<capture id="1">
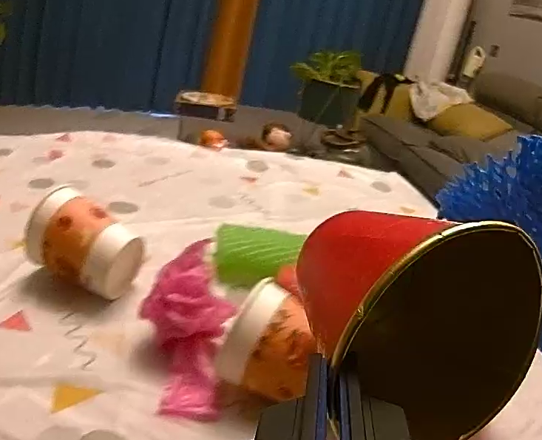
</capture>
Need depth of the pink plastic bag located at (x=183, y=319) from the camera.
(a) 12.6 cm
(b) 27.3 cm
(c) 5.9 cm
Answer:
b
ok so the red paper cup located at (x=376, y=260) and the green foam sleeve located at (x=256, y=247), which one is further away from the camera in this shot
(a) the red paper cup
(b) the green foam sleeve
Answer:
b
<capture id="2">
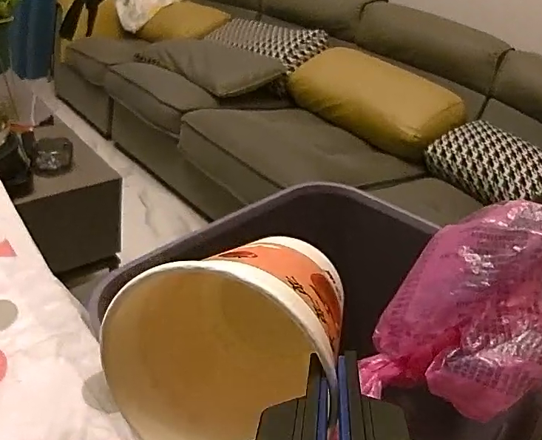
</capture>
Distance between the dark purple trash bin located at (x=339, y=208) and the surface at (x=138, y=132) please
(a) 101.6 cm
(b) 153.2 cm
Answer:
b
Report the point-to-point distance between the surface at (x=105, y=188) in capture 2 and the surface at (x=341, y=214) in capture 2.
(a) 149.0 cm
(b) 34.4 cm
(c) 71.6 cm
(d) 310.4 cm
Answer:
c
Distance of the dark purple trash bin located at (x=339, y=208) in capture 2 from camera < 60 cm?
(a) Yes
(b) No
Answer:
a
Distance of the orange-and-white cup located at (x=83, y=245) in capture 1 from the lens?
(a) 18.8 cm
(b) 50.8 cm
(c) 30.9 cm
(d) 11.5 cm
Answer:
c
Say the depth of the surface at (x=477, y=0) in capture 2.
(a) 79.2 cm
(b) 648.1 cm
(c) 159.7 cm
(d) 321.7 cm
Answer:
c
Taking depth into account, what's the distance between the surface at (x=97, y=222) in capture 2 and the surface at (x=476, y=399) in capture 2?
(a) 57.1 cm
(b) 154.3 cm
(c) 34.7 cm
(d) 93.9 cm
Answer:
d
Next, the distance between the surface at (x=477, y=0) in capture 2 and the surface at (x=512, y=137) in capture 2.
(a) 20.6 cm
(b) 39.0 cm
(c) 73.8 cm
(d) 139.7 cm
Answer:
c
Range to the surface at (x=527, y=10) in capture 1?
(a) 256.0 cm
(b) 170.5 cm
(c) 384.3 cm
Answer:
a
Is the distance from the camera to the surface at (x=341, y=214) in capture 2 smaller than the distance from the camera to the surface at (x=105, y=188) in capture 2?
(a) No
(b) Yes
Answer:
b
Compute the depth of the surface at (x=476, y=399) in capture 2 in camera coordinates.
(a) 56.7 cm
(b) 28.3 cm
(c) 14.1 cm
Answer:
c
